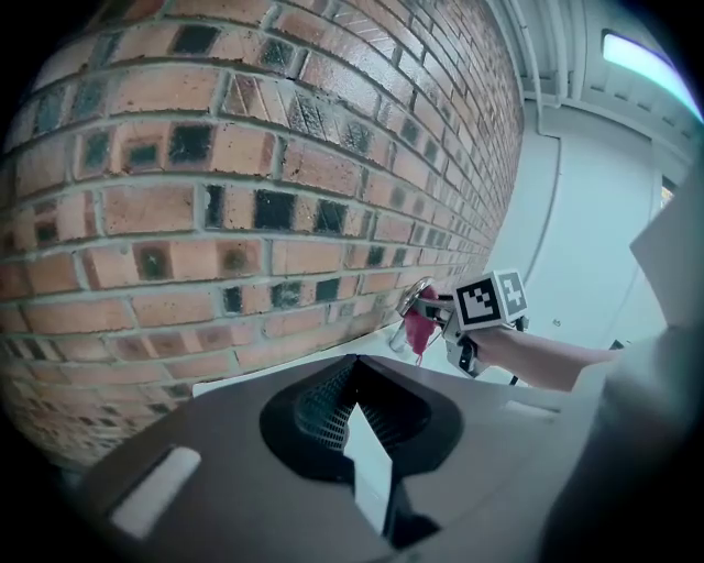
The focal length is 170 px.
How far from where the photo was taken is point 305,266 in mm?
237

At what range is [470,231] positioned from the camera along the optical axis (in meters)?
0.608

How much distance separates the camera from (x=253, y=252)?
183 millimetres

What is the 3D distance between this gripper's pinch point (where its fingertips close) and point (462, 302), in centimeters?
16.1

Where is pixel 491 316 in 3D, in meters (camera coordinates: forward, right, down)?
(0.161, 0.162, 0.044)

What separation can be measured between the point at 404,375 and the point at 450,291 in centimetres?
88.1

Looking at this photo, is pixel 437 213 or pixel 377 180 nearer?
pixel 377 180

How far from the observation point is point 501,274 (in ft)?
0.533

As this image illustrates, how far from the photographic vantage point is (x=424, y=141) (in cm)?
24.8

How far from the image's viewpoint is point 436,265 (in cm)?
52.5

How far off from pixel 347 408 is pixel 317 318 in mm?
221

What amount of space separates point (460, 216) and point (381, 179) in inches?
15.52

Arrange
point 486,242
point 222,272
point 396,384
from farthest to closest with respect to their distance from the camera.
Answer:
point 486,242 → point 222,272 → point 396,384

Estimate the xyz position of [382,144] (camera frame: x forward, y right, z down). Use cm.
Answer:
(20.9, 4.4, -20.3)

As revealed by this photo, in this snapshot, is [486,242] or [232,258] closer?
[232,258]

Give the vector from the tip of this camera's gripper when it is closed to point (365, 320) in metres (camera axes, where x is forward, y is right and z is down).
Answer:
(0.300, 0.023, 0.053)

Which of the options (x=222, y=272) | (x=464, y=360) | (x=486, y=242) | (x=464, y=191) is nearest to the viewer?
(x=222, y=272)

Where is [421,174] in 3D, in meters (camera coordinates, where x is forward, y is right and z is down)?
(0.286, 0.137, -0.209)

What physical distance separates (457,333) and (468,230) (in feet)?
1.845

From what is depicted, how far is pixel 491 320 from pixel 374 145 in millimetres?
281

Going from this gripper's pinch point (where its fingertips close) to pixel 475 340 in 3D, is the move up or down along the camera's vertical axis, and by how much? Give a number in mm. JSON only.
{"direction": "down", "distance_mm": 33}

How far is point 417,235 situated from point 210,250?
389 millimetres

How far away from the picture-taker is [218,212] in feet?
0.457

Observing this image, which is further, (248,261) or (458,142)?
(458,142)

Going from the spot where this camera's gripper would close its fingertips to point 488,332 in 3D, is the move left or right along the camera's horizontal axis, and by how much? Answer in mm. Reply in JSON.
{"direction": "right", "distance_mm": 172}

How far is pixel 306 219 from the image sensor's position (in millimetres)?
204

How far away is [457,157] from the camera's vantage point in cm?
32.8
